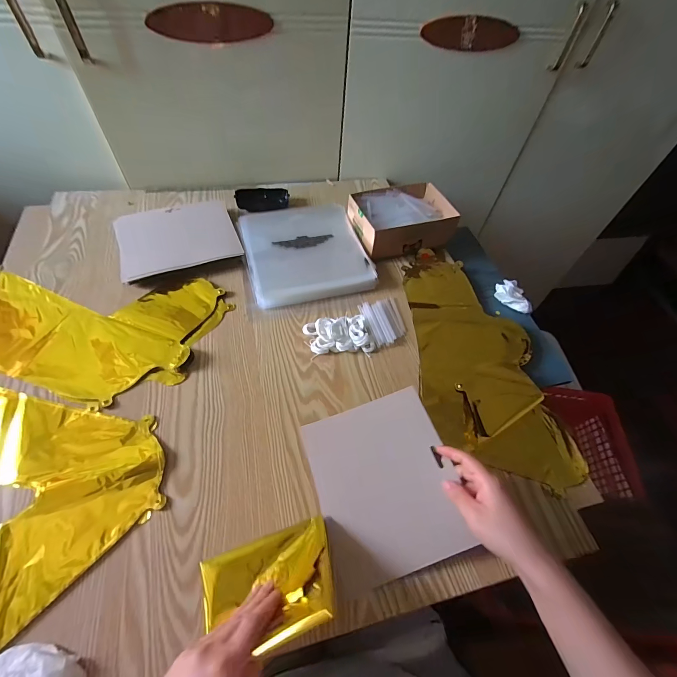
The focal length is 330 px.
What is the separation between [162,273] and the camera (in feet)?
1.969

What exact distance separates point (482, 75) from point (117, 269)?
2.839 ft

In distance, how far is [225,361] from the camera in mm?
506

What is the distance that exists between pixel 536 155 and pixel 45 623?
5.178 ft

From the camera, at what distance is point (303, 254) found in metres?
0.623

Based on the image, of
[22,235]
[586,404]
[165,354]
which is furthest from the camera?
[586,404]

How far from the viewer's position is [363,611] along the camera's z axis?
0.348 meters

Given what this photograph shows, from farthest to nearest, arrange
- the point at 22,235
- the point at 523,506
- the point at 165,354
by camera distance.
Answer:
the point at 22,235, the point at 165,354, the point at 523,506

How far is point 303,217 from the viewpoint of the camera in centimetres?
68.2

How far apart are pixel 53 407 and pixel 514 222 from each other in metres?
1.668

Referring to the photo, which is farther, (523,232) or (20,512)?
(523,232)

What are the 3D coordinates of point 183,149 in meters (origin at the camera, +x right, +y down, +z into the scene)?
(-0.320, -0.390, 0.692)

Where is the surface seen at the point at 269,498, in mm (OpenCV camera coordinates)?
(-83, 192, 402)

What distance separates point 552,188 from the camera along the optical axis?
128.8 cm

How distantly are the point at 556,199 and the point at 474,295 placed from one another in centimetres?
100.7

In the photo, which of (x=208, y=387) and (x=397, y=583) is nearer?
(x=397, y=583)

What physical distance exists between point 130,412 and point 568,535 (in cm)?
57.7

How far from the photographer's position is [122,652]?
12.45 inches

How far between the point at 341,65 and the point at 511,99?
42.2 centimetres

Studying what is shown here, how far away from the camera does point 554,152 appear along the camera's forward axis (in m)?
1.137

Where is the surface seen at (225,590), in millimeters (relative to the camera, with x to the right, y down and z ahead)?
(-125, 279, 370)

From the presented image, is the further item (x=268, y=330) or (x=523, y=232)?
(x=523, y=232)

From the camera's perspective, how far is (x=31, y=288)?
1.846 feet
